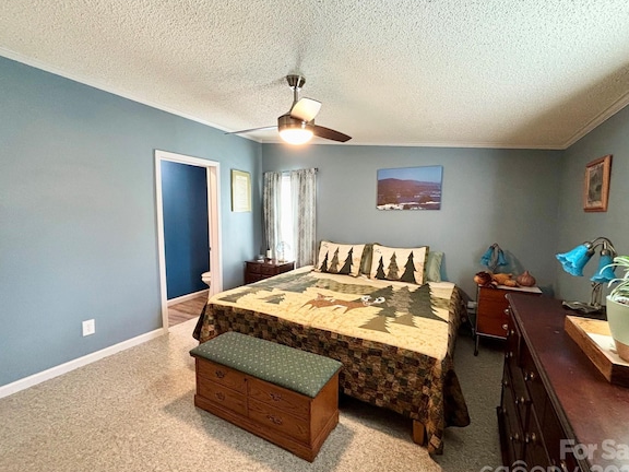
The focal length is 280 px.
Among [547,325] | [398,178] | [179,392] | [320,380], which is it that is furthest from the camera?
[398,178]

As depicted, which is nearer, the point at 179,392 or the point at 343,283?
the point at 179,392

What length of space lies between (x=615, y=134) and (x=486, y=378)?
2.13 meters

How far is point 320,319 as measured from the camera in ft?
6.95

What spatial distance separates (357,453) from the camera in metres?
1.65

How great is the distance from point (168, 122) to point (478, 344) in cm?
413

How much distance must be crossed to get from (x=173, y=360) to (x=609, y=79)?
3.94 meters

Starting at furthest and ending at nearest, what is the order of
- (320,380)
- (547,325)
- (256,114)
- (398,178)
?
1. (398,178)
2. (256,114)
3. (320,380)
4. (547,325)

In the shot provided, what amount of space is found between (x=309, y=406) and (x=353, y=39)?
207 centimetres

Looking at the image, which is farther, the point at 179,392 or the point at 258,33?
the point at 179,392

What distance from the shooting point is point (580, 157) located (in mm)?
2623

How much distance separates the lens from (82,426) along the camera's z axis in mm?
1867

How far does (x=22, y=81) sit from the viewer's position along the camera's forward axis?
218 centimetres

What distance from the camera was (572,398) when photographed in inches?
30.0

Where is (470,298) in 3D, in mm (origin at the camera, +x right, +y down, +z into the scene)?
(1954, 791, 3466)

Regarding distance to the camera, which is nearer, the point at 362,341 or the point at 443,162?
the point at 362,341

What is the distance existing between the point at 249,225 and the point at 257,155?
1112 millimetres

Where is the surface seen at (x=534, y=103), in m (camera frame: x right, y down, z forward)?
(1.69, -1.01, 2.13)

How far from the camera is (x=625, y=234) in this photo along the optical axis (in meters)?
1.78

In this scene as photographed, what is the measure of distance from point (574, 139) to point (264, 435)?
12.5 feet

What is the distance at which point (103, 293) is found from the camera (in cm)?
272

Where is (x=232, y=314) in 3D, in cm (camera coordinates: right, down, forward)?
(-70, 67, 241)

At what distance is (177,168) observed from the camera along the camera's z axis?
4.49m
